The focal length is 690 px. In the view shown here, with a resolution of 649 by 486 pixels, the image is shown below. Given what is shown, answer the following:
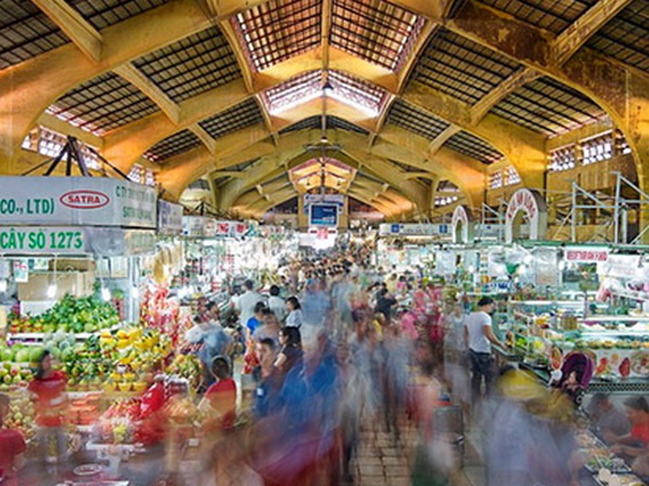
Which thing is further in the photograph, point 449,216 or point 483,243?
point 449,216

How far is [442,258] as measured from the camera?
15.8 meters

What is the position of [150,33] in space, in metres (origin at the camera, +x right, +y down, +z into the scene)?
(-3.14, -3.79, 12.56)

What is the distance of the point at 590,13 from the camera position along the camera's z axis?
37.8 ft

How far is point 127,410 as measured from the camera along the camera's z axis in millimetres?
6680

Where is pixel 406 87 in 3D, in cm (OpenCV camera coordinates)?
(213, -405, 1803)

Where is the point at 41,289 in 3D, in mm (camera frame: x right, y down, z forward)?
(-4152, 677, 10165)

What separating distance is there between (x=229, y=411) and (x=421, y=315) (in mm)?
7509

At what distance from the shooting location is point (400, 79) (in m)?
17.4

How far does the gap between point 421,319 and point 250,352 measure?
12.8 feet

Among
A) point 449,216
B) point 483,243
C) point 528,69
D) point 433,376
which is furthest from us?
point 449,216

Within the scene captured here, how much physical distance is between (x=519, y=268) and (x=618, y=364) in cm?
592

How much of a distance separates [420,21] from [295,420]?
37.6 feet

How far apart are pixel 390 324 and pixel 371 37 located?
8689 millimetres

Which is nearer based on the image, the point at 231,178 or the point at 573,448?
the point at 573,448

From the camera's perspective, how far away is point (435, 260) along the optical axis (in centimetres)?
1901

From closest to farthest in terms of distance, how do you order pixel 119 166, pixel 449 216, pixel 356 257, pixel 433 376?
pixel 433 376, pixel 119 166, pixel 449 216, pixel 356 257

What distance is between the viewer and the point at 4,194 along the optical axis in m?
4.74

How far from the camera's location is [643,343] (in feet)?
27.6

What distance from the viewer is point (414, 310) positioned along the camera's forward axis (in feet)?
42.9

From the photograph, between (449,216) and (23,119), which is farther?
(449,216)

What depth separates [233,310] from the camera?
42.5ft

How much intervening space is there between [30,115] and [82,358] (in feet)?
21.8
